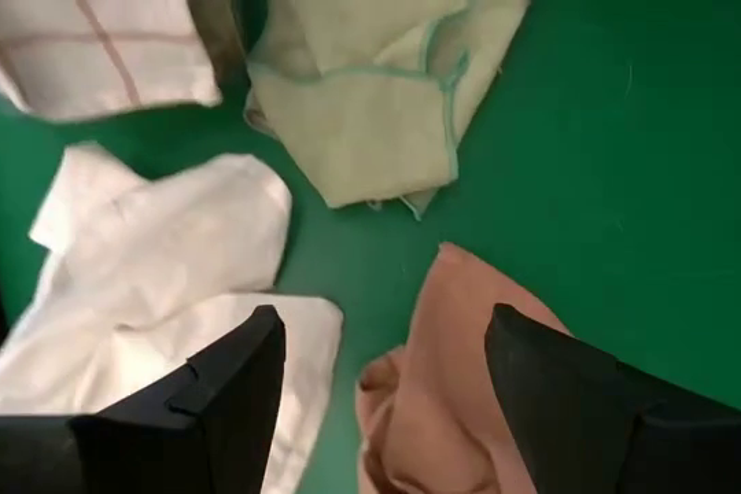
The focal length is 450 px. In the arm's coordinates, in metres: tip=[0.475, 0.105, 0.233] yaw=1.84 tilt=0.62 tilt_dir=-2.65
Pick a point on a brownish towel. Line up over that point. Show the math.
Brownish towel: at (438, 450)
Where the gripper would land: (407, 353)
Offset right in the picture ≈ 0.017 m
Offset up in the picture ≈ -0.060 m
Picture right, in the arm's axes = (cos(yaw), sin(yaw)) = (cos(1.84), sin(1.84)) = (-0.266, 0.964)
Picture up, in the arm's axes = (-sin(yaw), cos(yaw)) = (-0.964, -0.266)
Move = offset right * picture right + offset up * picture up = 0.017 * (-0.266, 0.964) + (-0.060) * (-0.964, -0.266) = (0.053, 0.032) m
Goal = tip + move = (0.475, 0.105) + (0.053, 0.032) = (0.528, 0.137) m
Distance to move = sqrt(0.053^2 + 0.032^2) = 0.062 m
Lined up already (within 0.02 m)? 0.062 >= 0.02, so no
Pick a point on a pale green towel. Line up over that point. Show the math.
Pale green towel: at (373, 70)
Where the gripper would land: (407, 353)
Offset right in the picture ≈ -0.013 m
Offset up in the picture ≈ 0.188 m
Picture right, in the arm's axes = (cos(yaw), sin(yaw)) = (cos(1.84), sin(1.84)) = (-0.266, 0.964)
Picture up, in the arm's axes = (-sin(yaw), cos(yaw)) = (-0.964, -0.266)
Move = offset right * picture right + offset up * picture up = -0.013 * (-0.266, 0.964) + 0.188 * (-0.964, -0.266) = (-0.178, -0.063) m
Goal = tip + move = (0.475, 0.105) + (-0.178, -0.063) = (0.297, 0.042) m
Distance to move = sqrt((-0.178)^2 + (-0.063)^2) = 0.189 m
Lined up already (within 0.02 m)? 0.189 >= 0.02, so no
